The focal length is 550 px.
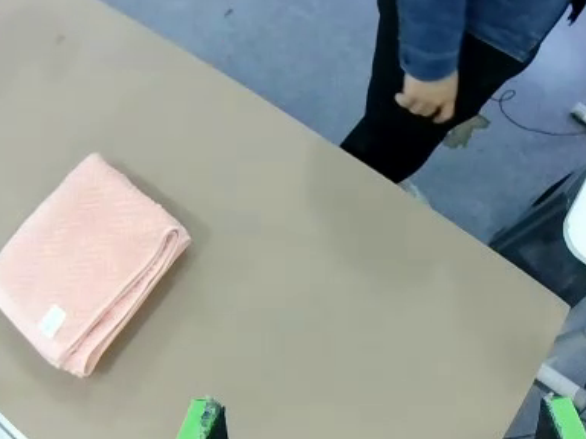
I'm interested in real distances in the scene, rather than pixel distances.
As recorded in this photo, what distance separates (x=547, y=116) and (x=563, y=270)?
77.5 cm

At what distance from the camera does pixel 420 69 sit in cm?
77.1

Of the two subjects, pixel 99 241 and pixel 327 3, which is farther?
pixel 327 3

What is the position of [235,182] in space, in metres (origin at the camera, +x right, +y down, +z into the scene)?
(-0.083, -0.054, 0.790)

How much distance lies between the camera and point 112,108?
83.2 centimetres

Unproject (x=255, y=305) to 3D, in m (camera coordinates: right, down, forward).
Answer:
(-0.051, 0.113, 0.724)

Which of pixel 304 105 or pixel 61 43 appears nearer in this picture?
pixel 61 43

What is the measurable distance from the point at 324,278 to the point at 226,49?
1.438 metres

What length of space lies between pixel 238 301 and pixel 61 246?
251mm

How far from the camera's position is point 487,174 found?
183.9 centimetres

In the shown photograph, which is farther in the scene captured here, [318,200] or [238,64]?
[238,64]

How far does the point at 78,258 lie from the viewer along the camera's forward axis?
684mm

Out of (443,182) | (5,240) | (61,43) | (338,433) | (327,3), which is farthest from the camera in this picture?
(327,3)

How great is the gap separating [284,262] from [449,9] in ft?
1.352

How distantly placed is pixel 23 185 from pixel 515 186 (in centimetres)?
158.6

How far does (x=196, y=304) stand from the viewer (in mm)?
722

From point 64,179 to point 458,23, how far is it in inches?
24.11

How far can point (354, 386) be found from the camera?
0.688 m

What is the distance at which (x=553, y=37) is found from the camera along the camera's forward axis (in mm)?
2092

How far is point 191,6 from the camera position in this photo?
2.042 metres

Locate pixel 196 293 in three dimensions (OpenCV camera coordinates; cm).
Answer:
(-13.1, 9.7, 72.8)

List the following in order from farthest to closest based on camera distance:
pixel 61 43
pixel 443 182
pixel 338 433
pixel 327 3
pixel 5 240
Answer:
pixel 327 3 → pixel 443 182 → pixel 61 43 → pixel 5 240 → pixel 338 433

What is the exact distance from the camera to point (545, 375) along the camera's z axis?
5.041 feet
